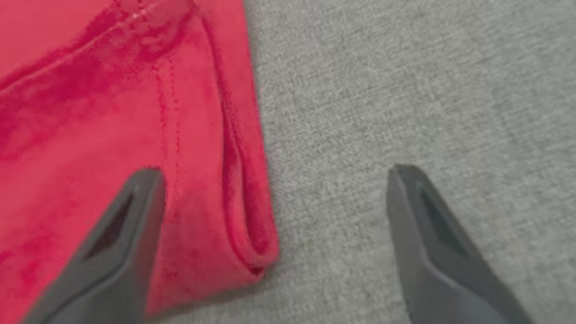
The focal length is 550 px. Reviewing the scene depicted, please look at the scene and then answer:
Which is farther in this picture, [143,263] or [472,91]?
[472,91]

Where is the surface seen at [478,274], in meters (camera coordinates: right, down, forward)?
(0.026, 0.015, 0.079)

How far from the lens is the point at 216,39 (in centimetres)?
14.3

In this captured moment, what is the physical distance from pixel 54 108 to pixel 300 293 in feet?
0.285

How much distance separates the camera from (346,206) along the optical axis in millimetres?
113

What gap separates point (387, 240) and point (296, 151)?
0.093 ft

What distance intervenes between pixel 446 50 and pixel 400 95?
14 millimetres

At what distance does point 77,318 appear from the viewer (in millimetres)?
73

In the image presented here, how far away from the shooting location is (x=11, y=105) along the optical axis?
5.88 inches

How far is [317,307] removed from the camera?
106 mm

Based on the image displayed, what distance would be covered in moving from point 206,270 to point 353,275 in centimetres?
2.9

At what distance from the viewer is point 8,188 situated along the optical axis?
146 millimetres

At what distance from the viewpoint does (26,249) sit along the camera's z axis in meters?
0.135

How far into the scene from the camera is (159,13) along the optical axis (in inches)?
5.49

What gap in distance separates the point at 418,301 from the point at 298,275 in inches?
1.18

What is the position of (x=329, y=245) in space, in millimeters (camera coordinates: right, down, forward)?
(8, 16, 111)

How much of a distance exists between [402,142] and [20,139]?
0.340 ft

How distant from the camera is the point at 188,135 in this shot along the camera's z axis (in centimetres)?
12.8

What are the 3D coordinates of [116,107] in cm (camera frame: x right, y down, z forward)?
(-4.5, -1.4, 14.3)
